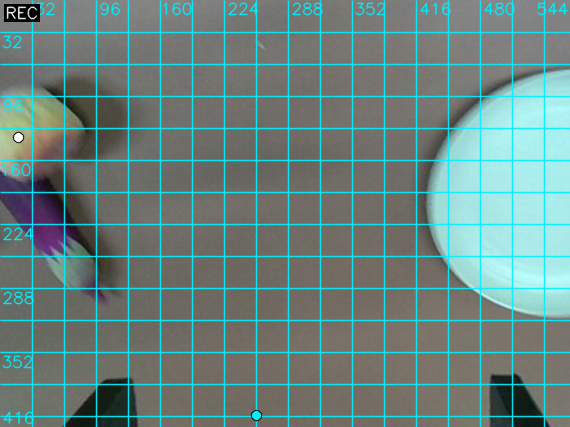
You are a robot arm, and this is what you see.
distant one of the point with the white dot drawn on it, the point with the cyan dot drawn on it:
The point with the cyan dot drawn on it
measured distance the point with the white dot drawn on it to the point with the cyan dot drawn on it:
376 millimetres
